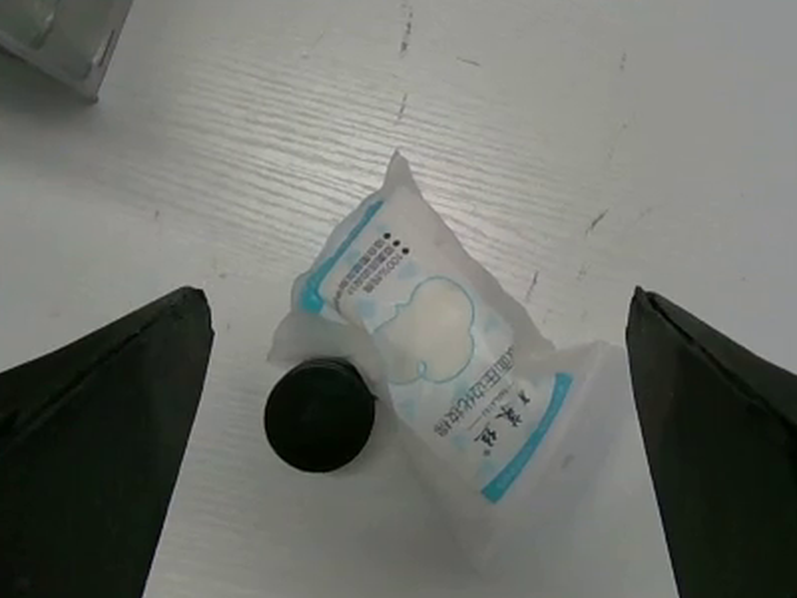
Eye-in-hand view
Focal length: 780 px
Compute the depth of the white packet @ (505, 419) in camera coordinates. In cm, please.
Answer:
31.3 cm.
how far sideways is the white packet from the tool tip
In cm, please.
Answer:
About 2.8 cm to the right, I think.
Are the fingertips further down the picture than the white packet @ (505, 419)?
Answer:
No.
